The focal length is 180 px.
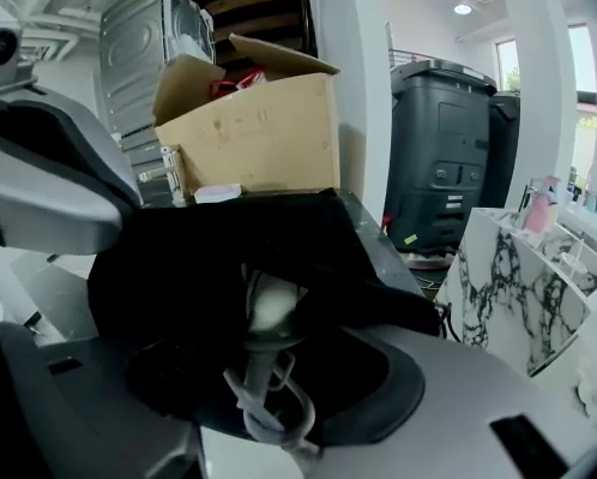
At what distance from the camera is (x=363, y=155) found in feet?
2.112

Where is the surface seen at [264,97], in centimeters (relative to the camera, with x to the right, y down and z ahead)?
(-7.0, -32.4, 34.0)

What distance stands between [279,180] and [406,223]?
0.710 meters

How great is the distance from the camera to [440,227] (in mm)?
823

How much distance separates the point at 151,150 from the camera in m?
0.658

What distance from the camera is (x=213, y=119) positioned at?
373 millimetres

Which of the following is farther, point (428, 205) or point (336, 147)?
point (428, 205)

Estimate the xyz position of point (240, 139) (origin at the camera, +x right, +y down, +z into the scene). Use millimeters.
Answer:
(-145, -256, 408)

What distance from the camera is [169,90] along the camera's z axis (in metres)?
0.360

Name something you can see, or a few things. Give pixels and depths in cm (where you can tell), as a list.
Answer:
- black bin [441, 161]
- black cloth bag [213, 245]
- cardboard box [249, 143]: 41.4 cm
- pale hair dryer [270, 307]

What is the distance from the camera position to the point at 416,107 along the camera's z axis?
0.609 m

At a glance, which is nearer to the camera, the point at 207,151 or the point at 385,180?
the point at 207,151

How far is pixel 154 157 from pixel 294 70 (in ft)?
2.526

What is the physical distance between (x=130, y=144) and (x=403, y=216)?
57.52 inches

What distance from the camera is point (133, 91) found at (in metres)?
0.487

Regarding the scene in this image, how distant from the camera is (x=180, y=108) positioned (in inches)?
18.59

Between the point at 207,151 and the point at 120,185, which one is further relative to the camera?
the point at 207,151

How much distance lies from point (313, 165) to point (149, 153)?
2.757 feet
